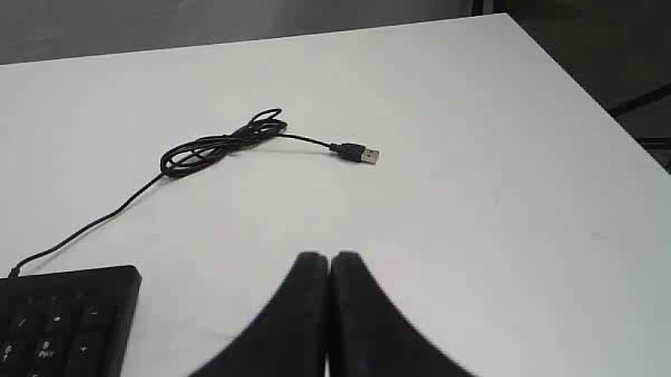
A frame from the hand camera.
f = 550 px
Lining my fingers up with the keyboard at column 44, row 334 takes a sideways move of 0.151m to the left.
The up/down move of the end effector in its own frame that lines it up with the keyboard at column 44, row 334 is 0.119m down.
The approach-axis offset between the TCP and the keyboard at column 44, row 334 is 0.154m.
